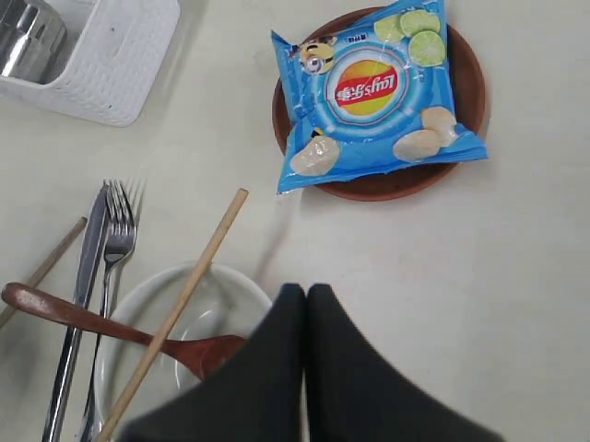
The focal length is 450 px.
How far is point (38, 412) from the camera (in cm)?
35.2
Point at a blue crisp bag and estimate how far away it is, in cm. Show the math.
Location: (369, 93)
Opposite edges: (355, 22), (382, 173)
Span in pixels = sqrt((382 - 355)**2 + (173 - 22)**2) = 153 px
Actual span ~ 10.8 cm
Depth = focal length * actual span / span in pixels = 450 * 10.8 / 153 = 31.8 cm
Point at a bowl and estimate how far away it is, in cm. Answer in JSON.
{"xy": [221, 295], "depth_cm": 31.4}
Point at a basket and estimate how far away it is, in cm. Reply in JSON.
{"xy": [121, 63], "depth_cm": 35.8}
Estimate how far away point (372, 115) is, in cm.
29.4
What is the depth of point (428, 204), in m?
0.313
